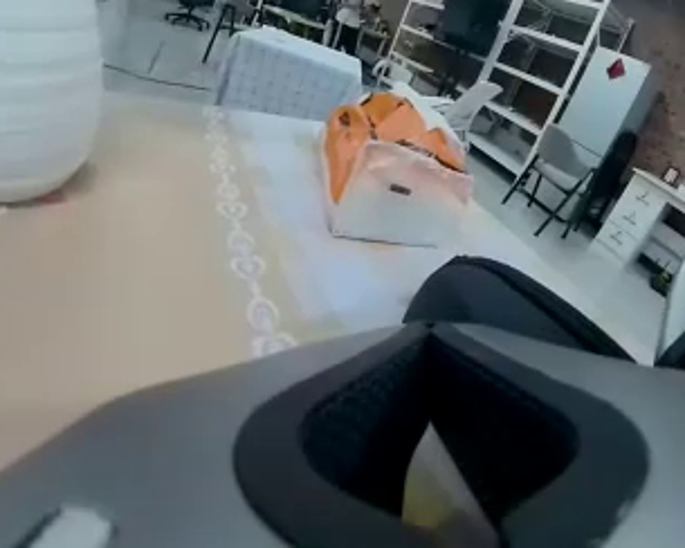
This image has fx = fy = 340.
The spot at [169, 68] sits 8.0 ft from the camera.
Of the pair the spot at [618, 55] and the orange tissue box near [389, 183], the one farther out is the spot at [618, 55].
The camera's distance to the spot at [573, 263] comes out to 6.7 ft.
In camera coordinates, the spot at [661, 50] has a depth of 5.4 ft.
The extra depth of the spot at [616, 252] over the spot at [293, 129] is 6.0 ft.
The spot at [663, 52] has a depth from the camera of 5.3 ft.
